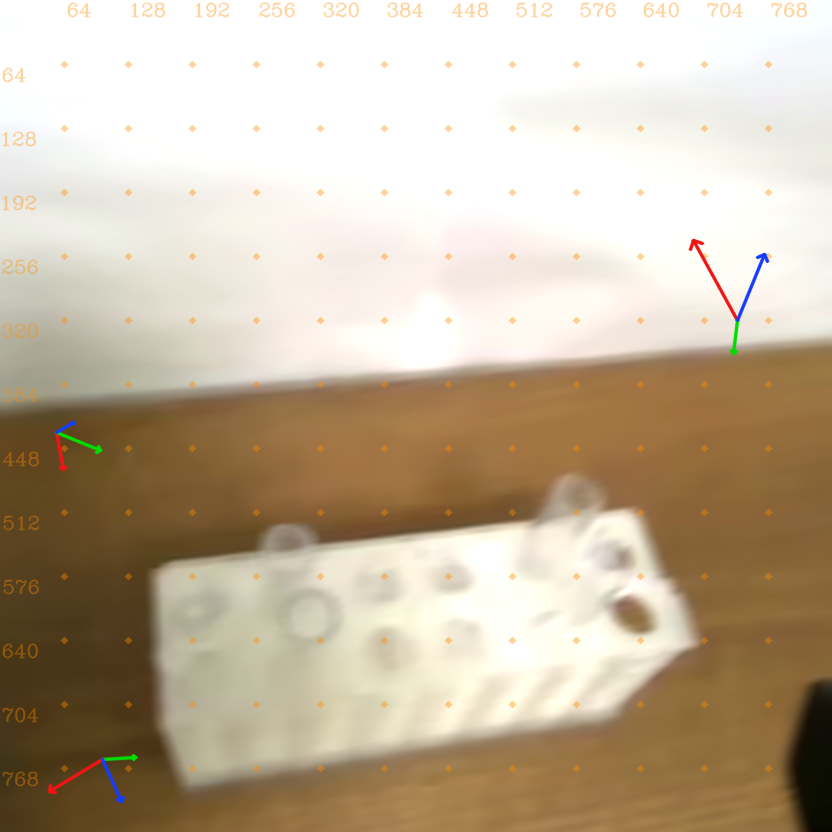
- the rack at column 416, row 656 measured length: 18.2 cm
